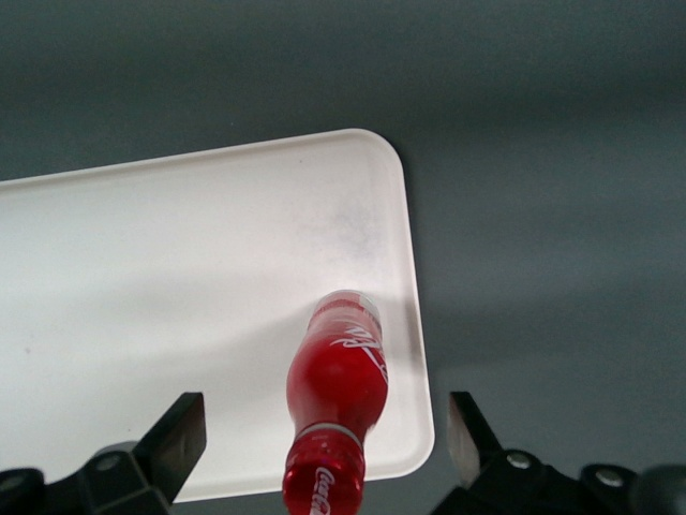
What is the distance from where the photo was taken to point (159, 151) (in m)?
0.298

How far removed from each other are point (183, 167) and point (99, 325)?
0.458 ft

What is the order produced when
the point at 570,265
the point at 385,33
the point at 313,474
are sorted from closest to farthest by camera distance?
the point at 313,474 → the point at 385,33 → the point at 570,265

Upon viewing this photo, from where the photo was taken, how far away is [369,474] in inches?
12.81

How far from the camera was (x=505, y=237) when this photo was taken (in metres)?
0.304

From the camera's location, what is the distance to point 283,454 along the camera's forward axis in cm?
32.8

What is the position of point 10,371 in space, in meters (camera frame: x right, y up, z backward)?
(-0.266, -0.090, -0.323)

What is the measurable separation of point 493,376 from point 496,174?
0.154 m

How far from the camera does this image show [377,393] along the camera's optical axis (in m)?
0.188

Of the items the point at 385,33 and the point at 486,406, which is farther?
the point at 486,406

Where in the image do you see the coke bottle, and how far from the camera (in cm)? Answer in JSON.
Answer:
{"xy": [338, 398], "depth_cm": 17.2}

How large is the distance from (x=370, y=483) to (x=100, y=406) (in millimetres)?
225

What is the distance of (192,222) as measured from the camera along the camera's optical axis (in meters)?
0.304

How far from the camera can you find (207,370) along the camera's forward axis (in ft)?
1.050

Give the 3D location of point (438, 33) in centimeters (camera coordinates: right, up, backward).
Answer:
(6.3, 15.6, -28.5)

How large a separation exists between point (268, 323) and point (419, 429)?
144 millimetres

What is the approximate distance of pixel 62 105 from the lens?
0.964ft

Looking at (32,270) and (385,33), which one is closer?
(385,33)
